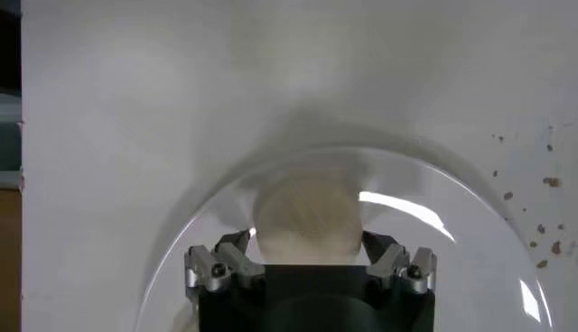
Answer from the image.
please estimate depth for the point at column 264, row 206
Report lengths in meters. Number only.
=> 0.227
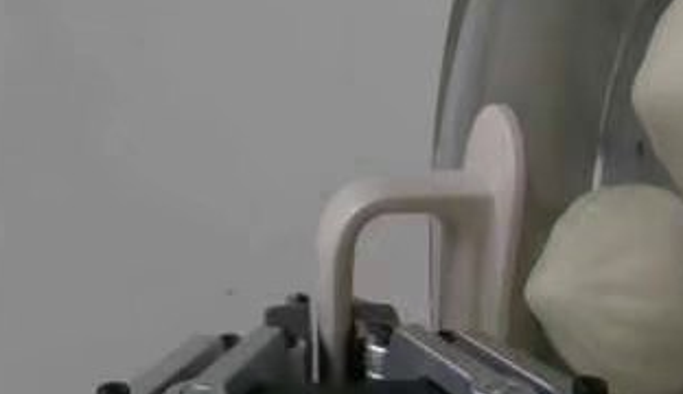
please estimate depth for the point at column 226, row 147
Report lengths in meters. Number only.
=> 0.490
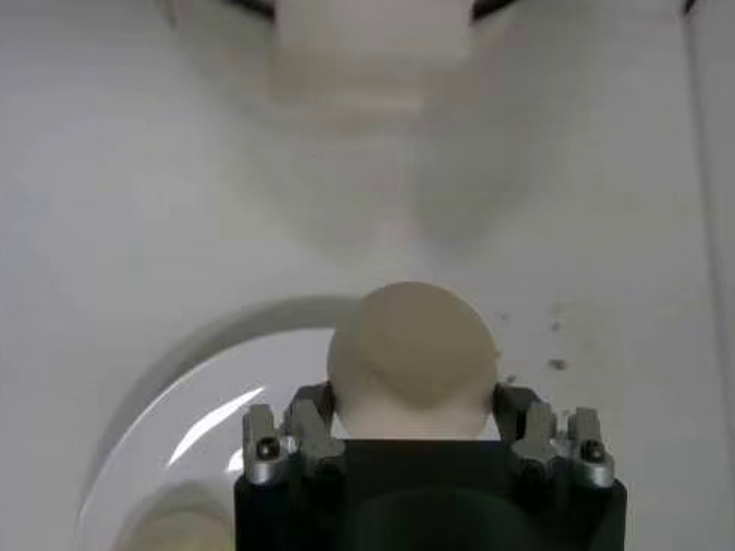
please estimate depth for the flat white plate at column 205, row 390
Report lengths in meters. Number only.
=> 0.343
